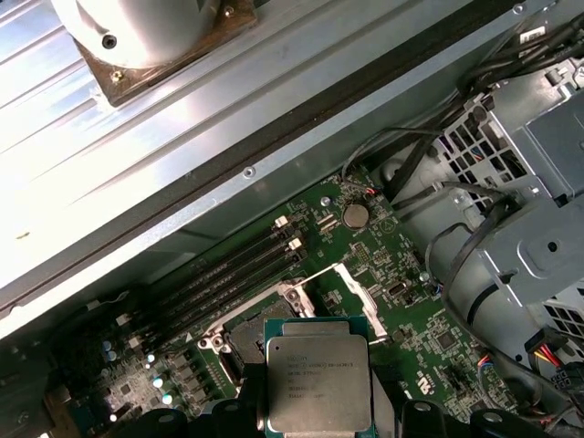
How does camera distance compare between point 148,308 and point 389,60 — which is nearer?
point 389,60

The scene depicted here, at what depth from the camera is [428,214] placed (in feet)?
1.02

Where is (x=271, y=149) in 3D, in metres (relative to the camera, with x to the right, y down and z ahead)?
(-0.009, -0.032, 0.154)

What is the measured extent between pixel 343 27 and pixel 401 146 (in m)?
0.12

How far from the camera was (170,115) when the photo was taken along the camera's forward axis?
0.33m

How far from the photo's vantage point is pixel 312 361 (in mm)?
146

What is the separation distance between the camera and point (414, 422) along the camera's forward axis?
96mm

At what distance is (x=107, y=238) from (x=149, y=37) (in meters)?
0.22

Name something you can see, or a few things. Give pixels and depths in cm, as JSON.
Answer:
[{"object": "coin battery", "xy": [356, 214], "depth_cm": 29.5}, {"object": "cover", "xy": [358, 290], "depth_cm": 29.3}]

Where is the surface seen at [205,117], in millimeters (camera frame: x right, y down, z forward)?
(-79, -98, 329)

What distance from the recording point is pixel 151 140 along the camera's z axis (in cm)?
32.9

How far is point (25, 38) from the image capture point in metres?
0.34

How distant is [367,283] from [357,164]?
0.10 meters

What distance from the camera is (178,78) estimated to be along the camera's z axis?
0.33m

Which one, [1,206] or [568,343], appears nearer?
[568,343]

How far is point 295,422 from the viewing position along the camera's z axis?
142 millimetres

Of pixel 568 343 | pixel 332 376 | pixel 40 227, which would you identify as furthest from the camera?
pixel 40 227

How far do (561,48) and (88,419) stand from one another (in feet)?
1.35
